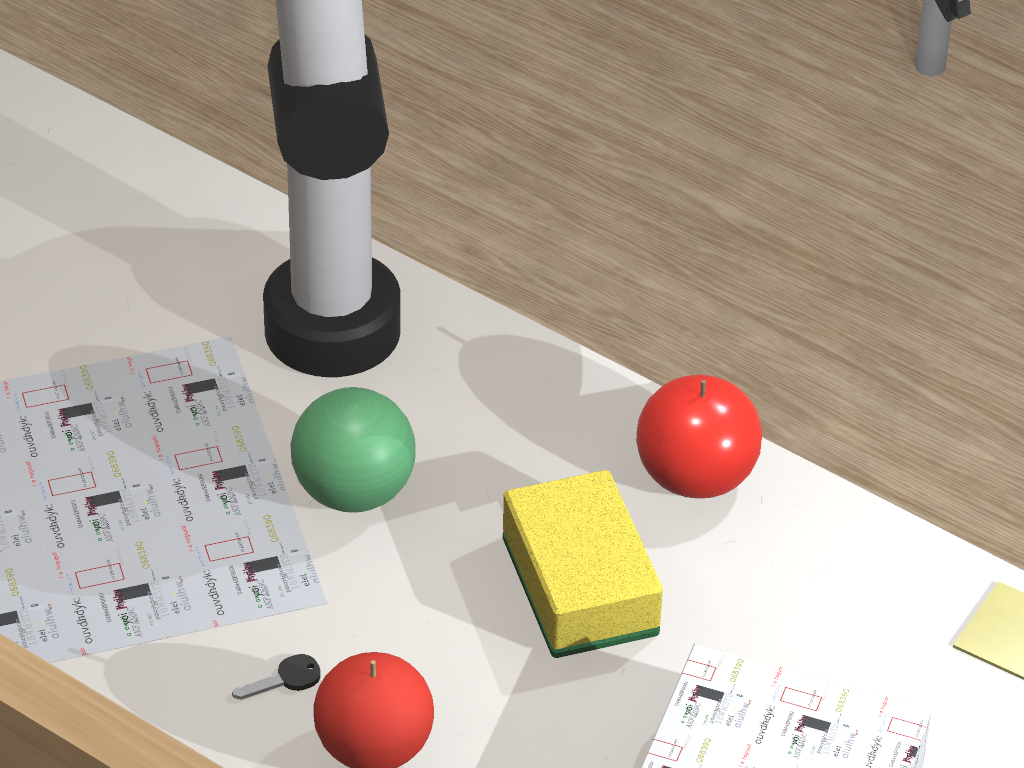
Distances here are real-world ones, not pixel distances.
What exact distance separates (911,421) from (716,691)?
115.3cm

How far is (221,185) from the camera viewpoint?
207.2 cm

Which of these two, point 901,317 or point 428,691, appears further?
point 901,317

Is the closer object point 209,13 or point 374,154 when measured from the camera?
point 374,154

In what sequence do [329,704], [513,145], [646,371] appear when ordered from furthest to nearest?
1. [513,145]
2. [646,371]
3. [329,704]

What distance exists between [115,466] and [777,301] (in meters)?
1.155

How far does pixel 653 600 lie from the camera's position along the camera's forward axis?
5.918 feet

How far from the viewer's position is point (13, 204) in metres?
2.056

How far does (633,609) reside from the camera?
1.804 m

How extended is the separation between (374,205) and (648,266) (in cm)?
24.7

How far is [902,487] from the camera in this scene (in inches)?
110.80

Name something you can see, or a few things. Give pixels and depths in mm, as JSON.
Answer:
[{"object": "ball", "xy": [353, 449], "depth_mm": 1838}]

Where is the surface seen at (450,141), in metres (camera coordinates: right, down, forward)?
(-0.054, -0.214, 3.107)

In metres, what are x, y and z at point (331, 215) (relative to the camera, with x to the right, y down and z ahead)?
(-0.097, -0.091, 1.890)

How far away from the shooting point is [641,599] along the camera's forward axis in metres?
1.800

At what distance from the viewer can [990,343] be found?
9.631ft

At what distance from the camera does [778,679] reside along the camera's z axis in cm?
175.0

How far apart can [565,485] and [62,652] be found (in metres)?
0.276
